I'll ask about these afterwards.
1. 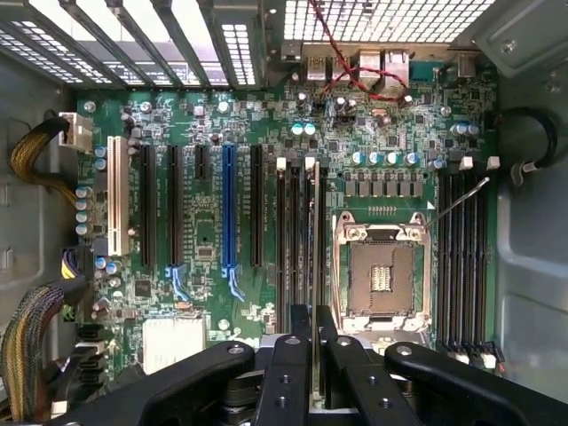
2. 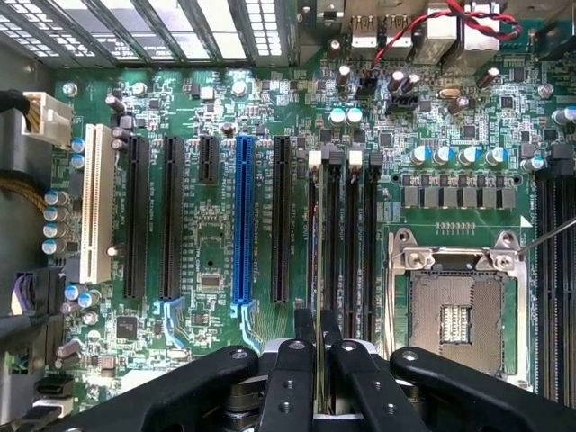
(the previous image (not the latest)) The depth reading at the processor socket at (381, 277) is 27.0 centimetres.
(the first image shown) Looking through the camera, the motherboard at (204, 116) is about 26.5 centimetres away.
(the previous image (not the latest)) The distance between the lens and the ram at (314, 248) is 25.6 centimetres.
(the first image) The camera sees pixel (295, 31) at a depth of 21.6 centimetres.
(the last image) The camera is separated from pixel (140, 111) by 20.5 centimetres.
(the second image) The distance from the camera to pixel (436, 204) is 19.1 centimetres.
